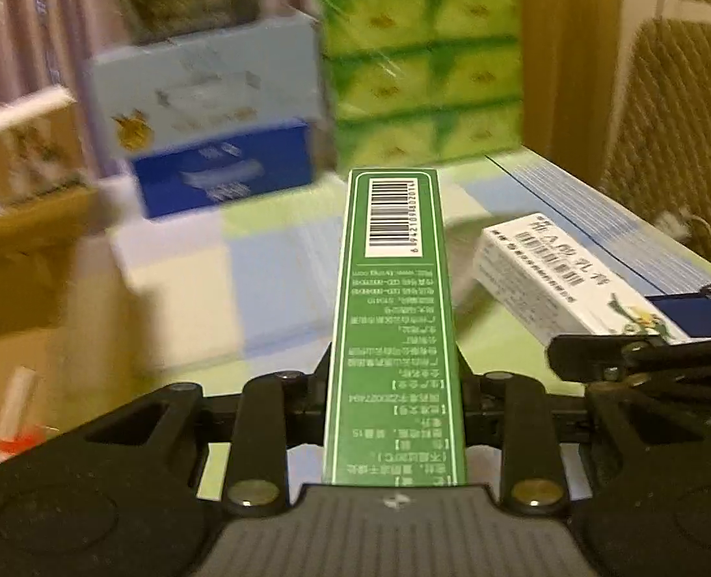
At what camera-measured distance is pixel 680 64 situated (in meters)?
0.690

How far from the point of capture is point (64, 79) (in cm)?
116.1

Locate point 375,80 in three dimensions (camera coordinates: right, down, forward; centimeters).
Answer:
(2.1, -24.5, 53.6)

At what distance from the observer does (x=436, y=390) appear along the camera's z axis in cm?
10.3

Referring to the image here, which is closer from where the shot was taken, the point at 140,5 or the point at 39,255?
the point at 39,255

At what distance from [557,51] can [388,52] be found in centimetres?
51.5

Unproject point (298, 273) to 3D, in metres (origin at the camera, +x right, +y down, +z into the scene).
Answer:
(-0.055, -0.014, 0.466)

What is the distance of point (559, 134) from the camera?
94.7 cm

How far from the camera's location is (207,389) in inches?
14.12

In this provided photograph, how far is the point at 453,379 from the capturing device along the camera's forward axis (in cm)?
10.4

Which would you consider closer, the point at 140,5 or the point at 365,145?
the point at 140,5

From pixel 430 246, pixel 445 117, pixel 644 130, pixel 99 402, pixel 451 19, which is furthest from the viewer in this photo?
pixel 644 130

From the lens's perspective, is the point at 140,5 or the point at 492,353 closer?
the point at 492,353

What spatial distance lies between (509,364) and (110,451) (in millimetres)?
323

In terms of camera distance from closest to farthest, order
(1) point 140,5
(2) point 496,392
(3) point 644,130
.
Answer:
(2) point 496,392 → (1) point 140,5 → (3) point 644,130

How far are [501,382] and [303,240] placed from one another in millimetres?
426

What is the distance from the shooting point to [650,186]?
0.847m

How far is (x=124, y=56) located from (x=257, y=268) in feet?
0.919

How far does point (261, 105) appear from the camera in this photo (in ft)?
1.739

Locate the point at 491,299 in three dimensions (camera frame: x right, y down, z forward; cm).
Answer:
(11.7, 1.1, 41.0)

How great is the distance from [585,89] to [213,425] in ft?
3.515

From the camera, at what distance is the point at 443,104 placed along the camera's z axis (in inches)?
22.56

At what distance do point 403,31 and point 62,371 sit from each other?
19.65 inches
